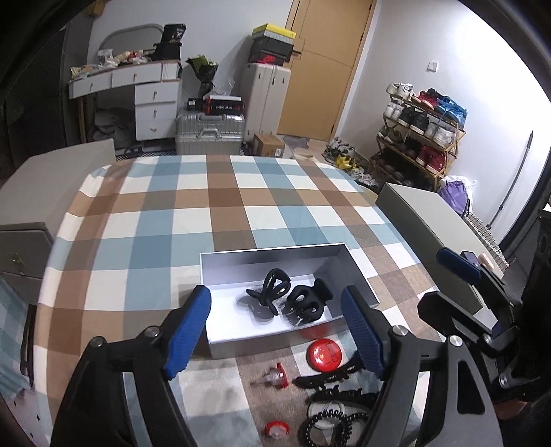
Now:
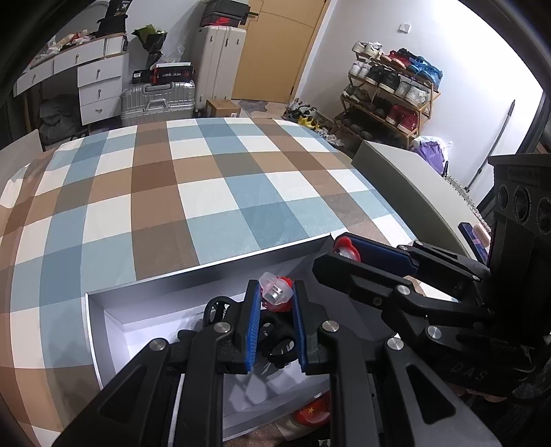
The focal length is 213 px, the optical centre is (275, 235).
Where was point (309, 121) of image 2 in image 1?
[347, 160]
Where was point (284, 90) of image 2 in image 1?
[325, 128]
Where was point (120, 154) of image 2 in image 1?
[195, 177]
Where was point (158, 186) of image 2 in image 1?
[230, 206]
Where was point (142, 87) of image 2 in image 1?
[196, 115]
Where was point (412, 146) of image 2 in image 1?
[439, 186]
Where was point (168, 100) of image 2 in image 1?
[220, 131]
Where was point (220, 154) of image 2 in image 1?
[274, 188]
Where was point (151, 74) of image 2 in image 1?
[204, 104]
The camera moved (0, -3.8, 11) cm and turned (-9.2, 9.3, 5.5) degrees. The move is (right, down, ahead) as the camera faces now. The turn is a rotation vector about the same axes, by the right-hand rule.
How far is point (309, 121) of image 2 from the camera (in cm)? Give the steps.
Match in image 1: (347, 160)
Lens distortion: too large to triangulate
Depth ≈ 150.0 cm
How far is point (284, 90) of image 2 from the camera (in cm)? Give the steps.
Match in image 1: (325, 128)
Lens distortion: too large to triangulate
Depth ≈ 194.0 cm
